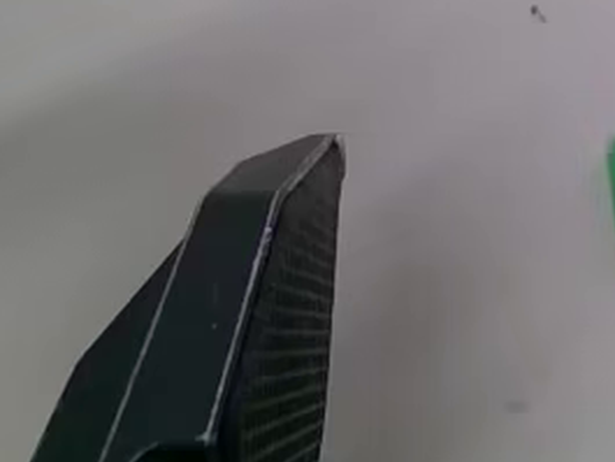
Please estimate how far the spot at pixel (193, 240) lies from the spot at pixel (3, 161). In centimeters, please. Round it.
13 cm
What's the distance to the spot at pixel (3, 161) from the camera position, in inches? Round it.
8 in
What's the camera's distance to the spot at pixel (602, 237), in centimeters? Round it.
21 cm
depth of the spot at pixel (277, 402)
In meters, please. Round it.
0.07 m
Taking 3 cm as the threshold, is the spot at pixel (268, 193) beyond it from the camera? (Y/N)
Y
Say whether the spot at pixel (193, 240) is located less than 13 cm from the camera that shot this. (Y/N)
Y
